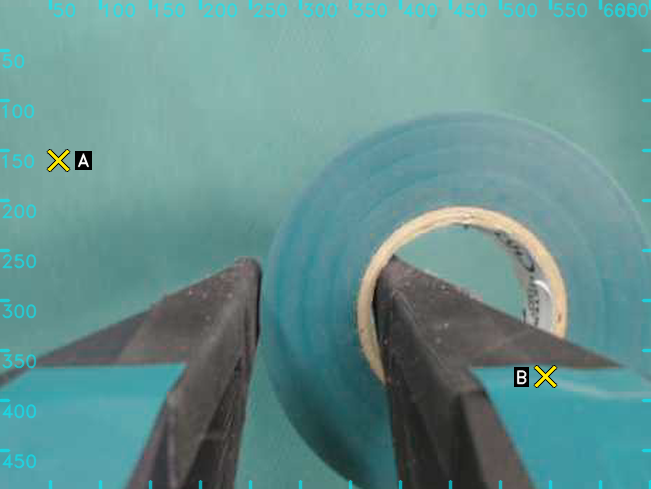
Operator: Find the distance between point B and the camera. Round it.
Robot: about 10 cm
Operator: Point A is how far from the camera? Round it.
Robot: about 23 cm
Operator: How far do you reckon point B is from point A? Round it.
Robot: about 17 cm
